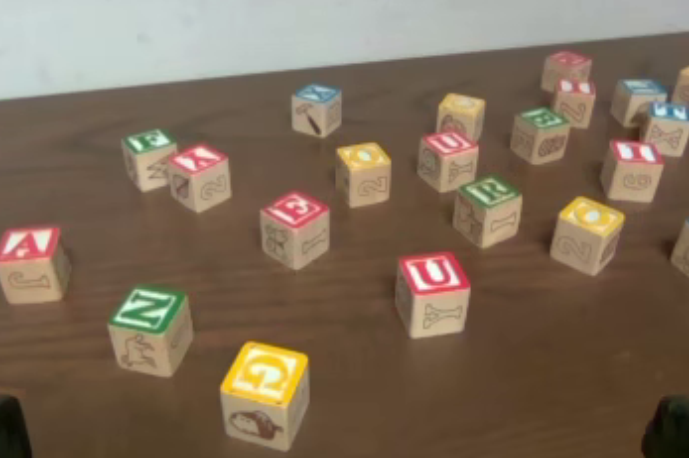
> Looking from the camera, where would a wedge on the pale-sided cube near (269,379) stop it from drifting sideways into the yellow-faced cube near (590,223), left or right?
Right.
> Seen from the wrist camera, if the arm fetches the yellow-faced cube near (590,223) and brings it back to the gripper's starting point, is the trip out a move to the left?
No.
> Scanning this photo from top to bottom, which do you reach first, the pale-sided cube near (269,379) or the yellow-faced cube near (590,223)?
The yellow-faced cube.
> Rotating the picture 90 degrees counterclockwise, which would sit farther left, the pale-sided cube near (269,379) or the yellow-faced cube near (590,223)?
The yellow-faced cube.
